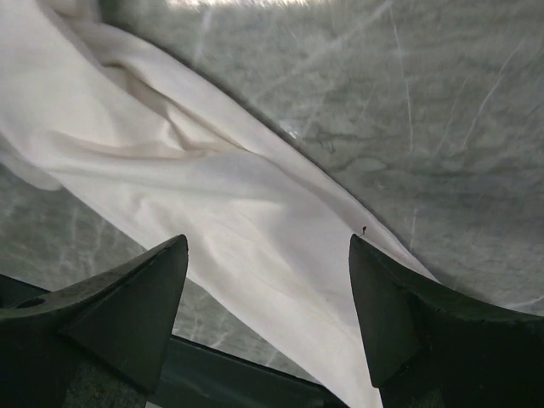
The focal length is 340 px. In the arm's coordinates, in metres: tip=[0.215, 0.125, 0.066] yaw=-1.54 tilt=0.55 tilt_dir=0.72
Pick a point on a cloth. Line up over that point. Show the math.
Cloth: at (106, 119)
Spot straight below the gripper: (296, 206)
Offset right in the picture ≈ -0.113 m
Offset up in the picture ≈ 0.042 m
Picture right, in the arm's axes = (cos(yaw), sin(yaw)) = (cos(-1.54), sin(-1.54)) = (0.031, -1.000)
Picture up, in the arm's axes = (-sin(yaw), cos(yaw)) = (1.000, 0.031)
Move = offset right * picture right + offset up * picture up = -0.113 * (0.031, -1.000) + 0.042 * (1.000, 0.031) = (0.038, 0.114) m
New position = tip + move = (0.215, 0.125) + (0.038, 0.114) = (0.253, 0.239) m
Length of the move = sqrt(0.038^2 + 0.114^2) = 0.120 m
Lined up to begin with (within 0.02 m)? 0.120 >= 0.02, so no
